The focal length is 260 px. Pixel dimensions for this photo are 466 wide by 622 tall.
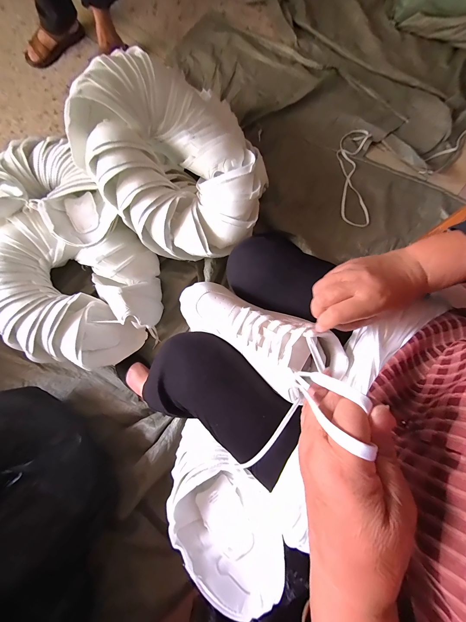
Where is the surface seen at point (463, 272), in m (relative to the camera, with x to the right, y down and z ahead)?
(0.251, -0.042, 0.280)

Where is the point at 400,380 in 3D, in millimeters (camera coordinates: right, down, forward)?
(183, 76, 282)

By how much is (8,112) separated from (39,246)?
0.764m

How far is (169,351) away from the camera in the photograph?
0.374m

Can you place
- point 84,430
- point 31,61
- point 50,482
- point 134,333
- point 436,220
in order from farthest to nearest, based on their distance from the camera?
point 31,61, point 436,220, point 134,333, point 84,430, point 50,482

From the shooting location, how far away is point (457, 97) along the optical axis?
102.4 centimetres

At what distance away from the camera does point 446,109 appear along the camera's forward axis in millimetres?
979

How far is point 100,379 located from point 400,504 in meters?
0.832

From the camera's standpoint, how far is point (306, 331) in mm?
320

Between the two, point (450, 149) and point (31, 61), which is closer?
point (450, 149)

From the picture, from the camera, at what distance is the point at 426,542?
174 millimetres

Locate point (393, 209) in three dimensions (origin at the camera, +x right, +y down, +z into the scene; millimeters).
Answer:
(573, -362, 921)

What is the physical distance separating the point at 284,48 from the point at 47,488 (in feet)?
5.520

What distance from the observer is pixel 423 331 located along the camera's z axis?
0.313 m

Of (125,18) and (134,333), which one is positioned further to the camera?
(125,18)

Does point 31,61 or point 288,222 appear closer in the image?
point 288,222

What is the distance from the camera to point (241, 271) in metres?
0.383

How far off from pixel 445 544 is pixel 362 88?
1.382 meters

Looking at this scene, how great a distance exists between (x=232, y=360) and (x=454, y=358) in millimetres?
246

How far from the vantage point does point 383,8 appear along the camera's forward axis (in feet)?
3.746

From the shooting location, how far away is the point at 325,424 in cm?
17.8

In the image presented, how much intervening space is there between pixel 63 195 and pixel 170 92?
0.401 meters

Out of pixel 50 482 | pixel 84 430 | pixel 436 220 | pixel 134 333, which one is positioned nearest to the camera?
pixel 50 482
